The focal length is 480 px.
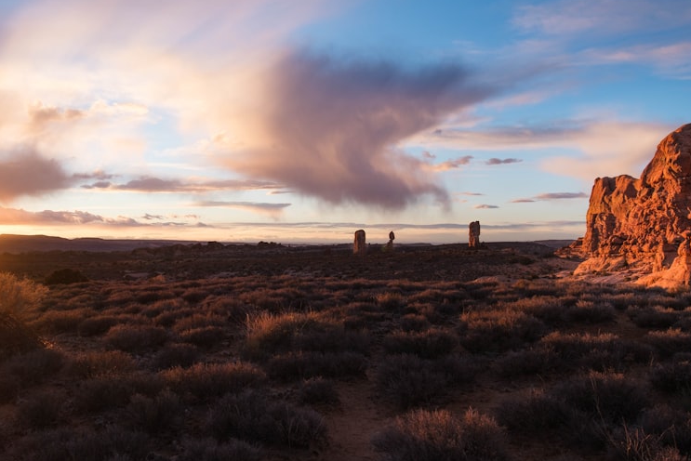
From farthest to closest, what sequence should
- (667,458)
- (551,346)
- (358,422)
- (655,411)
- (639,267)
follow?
(639,267)
(551,346)
(358,422)
(655,411)
(667,458)

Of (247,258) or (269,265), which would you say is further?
(247,258)

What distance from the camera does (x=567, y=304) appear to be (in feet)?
42.2

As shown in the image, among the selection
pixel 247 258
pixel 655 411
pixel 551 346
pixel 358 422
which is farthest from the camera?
pixel 247 258

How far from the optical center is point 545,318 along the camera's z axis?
11.4m

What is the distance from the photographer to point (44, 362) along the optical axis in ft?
26.1

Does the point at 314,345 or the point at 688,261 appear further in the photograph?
the point at 688,261

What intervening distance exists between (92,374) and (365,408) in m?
4.51

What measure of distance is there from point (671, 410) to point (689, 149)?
28.2m

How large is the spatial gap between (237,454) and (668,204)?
31.5 metres

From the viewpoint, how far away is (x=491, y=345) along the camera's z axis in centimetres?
955

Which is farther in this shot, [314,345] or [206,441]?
[314,345]

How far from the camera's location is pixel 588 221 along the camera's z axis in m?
46.7

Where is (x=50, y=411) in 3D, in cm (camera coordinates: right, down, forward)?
(-382, 235, 585)

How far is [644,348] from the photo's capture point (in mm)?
8426

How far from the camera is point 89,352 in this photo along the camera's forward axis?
9.29 meters

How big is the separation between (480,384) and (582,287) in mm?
11457

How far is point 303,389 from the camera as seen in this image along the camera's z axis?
6.89 meters

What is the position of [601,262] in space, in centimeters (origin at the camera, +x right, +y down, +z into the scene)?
(1657, 216, 3337)

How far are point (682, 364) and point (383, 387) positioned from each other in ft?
13.4

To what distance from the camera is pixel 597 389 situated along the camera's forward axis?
601 cm

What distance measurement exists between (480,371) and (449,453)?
3.81m

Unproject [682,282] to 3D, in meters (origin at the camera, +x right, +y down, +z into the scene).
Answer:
(12.51, 1.98, 19.39)
